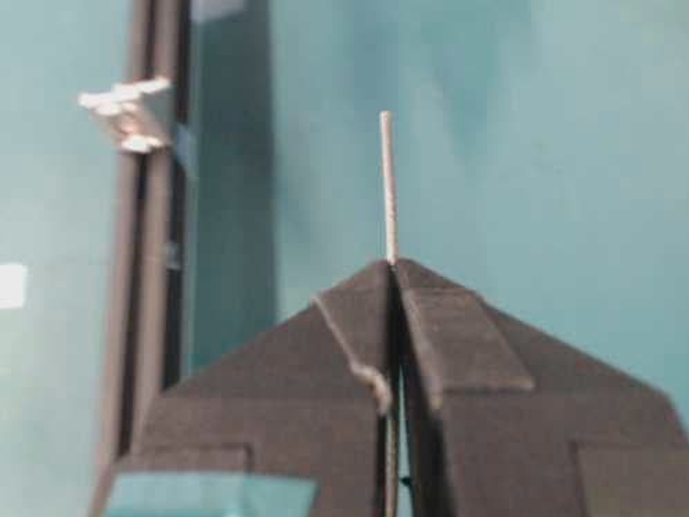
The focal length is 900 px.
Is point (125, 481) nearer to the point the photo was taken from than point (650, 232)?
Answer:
Yes.
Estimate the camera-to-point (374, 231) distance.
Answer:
I'd estimate 32.9 cm.
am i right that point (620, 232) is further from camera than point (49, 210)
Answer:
No.
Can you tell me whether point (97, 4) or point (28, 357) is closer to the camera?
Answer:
That would be point (28, 357).
